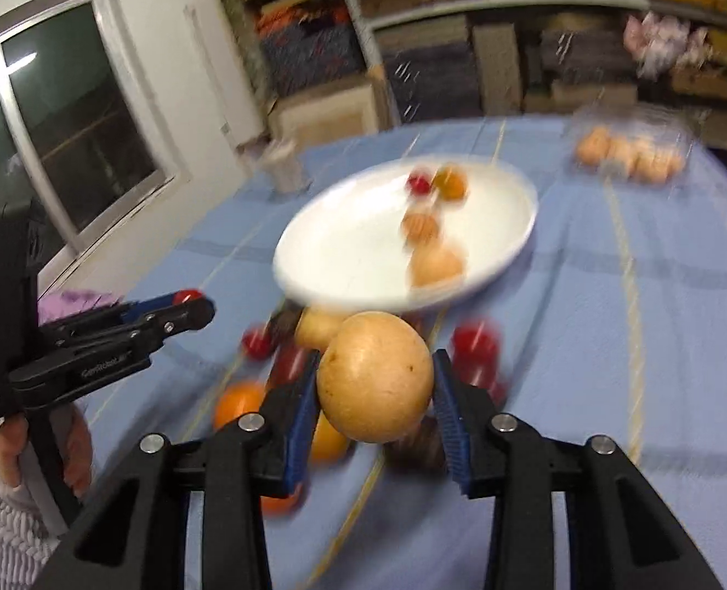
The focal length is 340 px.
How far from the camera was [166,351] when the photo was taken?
330 millimetres

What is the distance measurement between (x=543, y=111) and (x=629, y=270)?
1.153 m

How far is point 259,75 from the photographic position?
1.424m

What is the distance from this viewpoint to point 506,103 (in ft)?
3.625

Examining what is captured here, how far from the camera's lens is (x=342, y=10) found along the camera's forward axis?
46.74 inches

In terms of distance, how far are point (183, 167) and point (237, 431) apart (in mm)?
1550

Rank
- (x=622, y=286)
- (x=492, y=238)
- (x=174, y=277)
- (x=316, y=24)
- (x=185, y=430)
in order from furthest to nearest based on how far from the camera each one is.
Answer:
(x=316, y=24) > (x=174, y=277) > (x=492, y=238) > (x=185, y=430) > (x=622, y=286)

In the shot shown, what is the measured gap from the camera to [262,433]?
0.247 feet

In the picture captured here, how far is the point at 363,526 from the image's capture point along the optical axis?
0.156 metres

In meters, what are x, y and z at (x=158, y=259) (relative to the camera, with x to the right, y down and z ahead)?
(-0.893, -0.142, 1.268)

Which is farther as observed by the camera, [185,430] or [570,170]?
[570,170]

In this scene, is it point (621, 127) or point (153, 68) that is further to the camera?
point (153, 68)

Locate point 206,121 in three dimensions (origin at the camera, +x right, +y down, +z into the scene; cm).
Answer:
(-74.2, -79.2, 129.6)

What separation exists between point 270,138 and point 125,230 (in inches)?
34.96

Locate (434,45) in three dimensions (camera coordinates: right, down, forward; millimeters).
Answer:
(275, -986, 1048)

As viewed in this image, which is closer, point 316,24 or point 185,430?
point 185,430

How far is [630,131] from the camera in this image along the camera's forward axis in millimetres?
287

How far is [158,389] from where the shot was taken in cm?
28.7

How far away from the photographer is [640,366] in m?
0.160

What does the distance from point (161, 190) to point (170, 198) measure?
5.5cm

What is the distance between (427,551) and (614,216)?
0.335m

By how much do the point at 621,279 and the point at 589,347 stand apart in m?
0.078

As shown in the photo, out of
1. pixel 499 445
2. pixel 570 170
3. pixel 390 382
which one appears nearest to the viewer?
pixel 499 445
